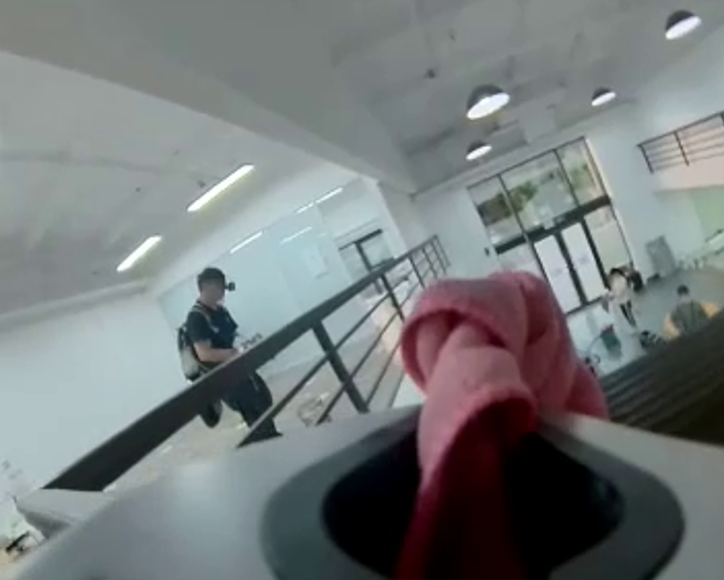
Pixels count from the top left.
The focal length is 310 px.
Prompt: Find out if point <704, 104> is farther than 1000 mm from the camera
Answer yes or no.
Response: Yes.

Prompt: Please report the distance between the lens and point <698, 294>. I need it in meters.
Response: 4.092 m.

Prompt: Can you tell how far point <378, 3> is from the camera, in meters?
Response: 2.554 m.

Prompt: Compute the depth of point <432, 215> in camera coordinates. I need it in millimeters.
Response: 7230 mm.

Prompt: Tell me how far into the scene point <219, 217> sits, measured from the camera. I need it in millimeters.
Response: 5551 mm.

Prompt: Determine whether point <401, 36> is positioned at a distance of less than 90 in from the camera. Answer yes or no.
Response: No.

